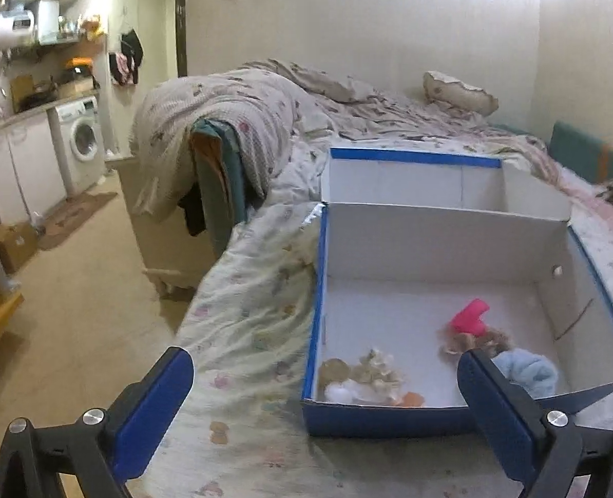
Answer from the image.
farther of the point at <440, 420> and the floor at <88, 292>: the floor at <88, 292>
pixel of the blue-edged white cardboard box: <432, 241>
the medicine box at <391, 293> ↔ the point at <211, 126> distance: can't see any medicine box
